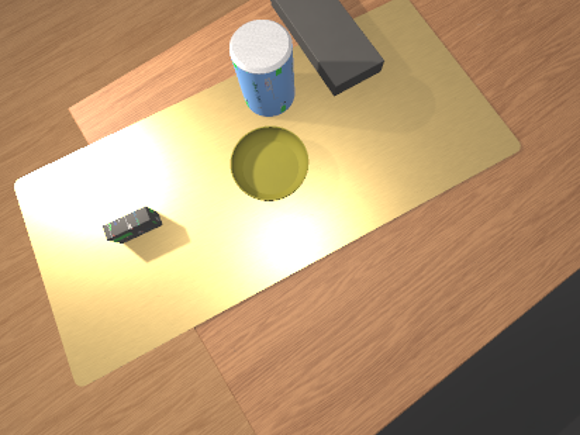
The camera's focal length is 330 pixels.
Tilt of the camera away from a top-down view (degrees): 11
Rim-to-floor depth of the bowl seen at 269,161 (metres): 0.021
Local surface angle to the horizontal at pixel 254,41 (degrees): 0
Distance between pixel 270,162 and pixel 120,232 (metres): 0.209
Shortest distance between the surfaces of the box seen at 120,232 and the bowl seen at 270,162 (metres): 0.112
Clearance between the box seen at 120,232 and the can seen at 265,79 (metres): 0.192
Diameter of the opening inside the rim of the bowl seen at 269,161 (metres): 0.100
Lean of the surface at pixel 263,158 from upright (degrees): 90
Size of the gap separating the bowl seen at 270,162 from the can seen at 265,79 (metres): 0.026
